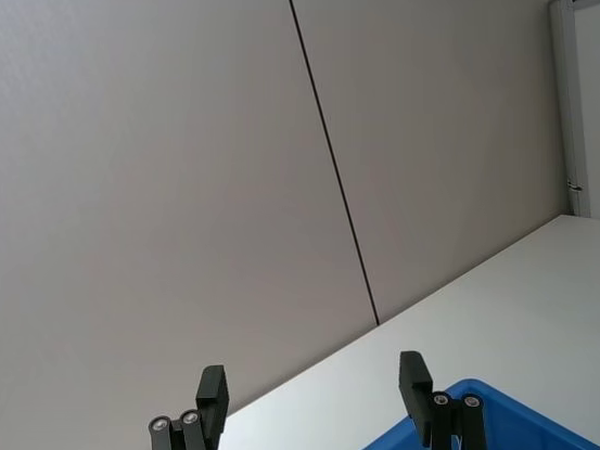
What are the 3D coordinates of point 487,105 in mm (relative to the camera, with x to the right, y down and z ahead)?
(282, -179, 642)

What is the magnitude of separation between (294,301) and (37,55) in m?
0.38

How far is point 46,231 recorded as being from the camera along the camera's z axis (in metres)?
0.41

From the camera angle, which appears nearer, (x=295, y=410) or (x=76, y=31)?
(x=76, y=31)

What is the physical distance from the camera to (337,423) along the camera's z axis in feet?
1.48

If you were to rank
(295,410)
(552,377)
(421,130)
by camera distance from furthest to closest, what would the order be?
(421,130) → (295,410) → (552,377)

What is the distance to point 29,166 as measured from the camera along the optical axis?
0.39 meters

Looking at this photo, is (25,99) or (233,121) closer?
(25,99)

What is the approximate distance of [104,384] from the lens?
44.7 cm

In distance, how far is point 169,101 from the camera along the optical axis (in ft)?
1.45

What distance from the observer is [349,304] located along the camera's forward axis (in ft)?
1.91

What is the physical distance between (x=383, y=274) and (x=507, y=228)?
0.838 feet

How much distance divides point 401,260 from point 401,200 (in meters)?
0.09

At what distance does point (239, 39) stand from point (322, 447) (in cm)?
43.7

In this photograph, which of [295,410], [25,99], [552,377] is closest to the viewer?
[25,99]

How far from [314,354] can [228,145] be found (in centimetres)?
29.1

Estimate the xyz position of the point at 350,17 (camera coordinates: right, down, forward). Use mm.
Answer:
(62, -253, 521)

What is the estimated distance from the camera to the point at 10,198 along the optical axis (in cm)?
38.8

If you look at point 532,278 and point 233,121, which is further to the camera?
point 532,278

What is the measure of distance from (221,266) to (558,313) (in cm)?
40.8

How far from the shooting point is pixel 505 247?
27.89 inches

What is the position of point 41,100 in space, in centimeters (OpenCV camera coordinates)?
(-23.7, -11.5, 39.0)

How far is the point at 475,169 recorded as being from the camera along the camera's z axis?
2.134ft
